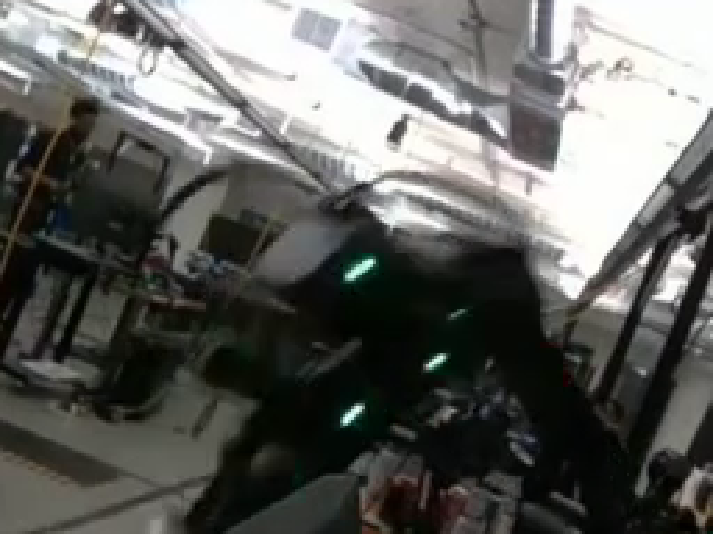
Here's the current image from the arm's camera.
Please report the distance between the lens and the surface at column 15, row 84.
Roughly 6.0 m.
Please report the distance between the lens and the surface at column 399, row 84.
Roughly 5.8 m.
Please report the distance between the lens and the surface at column 341, row 140.
Roughly 6.0 m.
Please report the distance between the lens and the surface at column 330, row 343.
Roughly 0.5 m.
